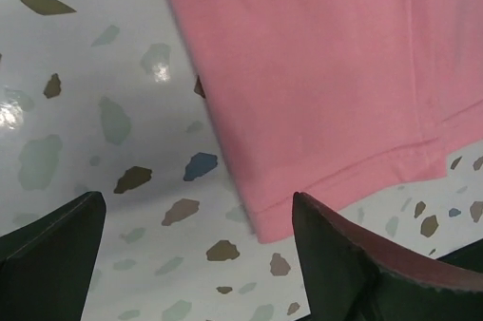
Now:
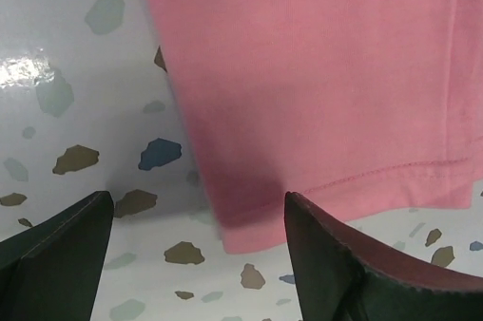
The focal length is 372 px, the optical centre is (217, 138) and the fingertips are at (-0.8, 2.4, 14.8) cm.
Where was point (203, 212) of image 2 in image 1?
[237, 211]
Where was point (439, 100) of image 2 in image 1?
[410, 94]
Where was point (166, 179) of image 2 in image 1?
[206, 187]
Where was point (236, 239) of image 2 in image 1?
[264, 232]
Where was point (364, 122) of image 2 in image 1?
[357, 119]
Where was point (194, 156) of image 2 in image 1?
[227, 163]
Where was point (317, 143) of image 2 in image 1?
[323, 140]
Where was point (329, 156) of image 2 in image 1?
[333, 149]
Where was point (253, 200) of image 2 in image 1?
[276, 195]
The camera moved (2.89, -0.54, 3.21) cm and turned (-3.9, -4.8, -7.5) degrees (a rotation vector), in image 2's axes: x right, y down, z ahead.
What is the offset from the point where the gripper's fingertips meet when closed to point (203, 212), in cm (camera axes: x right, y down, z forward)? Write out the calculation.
Same point in image 1: (237, 211)
Lens distortion: small
With the camera's turn undone = (237, 211) rotated by (3.9, 4.8, 7.5) degrees = (260, 189)
Disparity in x = 260 − 203 = 57 px
Pixels from centre = 260 − 217 = 43 px
Depth = (focal length × move right − pixels from centre × move ahead) ÷ disparity = (372 × 2.89 − 43 × 3.21) ÷ 57 = (1075.08 − 138.03) ÷ 57 = 937.05 ÷ 57 = 16.4 cm
Right of the camera = (x − centre x) × depth ÷ focal length = (203 − 217) × 16.4 ÷ 372 = -0.6 cm
Down from the camera = (y − centre y) × depth ÷ focal length = (212 − 138) × 16.4 ÷ 372 = 3.3 cm
From the fingertips = (right, down, depth) − fingertips = (-0.6, 3.3, 16.4) − (-0.8, 2.4, 14.8) = (0.2, 0.9, 1.6) cm
Between the fingers? no
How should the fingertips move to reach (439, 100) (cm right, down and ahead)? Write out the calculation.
Same point in image 1: (410, 94)
Lens distortion: small
With the camera's turn undone = (410, 94) rotated by (3.9, 4.8, 7.5) degrees = (459, 95)
Disparity in x = 459 − 439 = 20 px
Pixels from centre = 459 − 217 = 242 px
Depth = (focal length × move right − pixels from centre × move ahead) ÷ disparity = (372 × 2.89 − 242 × 3.21) ÷ 20 = (1075.08 − 776.82) ÷ 20 = 298.26 ÷ 20 = 14.9 cm
Right of the camera = (x − centre x) × depth ÷ focal length = (439 − 217) × 14.9 ÷ 372 = 8.9 cm
Down from the camera = (y − centre y) × depth ÷ focal length = (100 − 138) × 14.9 ÷ 372 = -1.5 cm
From the fingertips = (right, down, depth) − fingertips = (8.9, -1.5, 14.9) − (-0.8, 2.4, 14.8) = (9.7, -3.9, 0.1) cm
Between the fingers? no
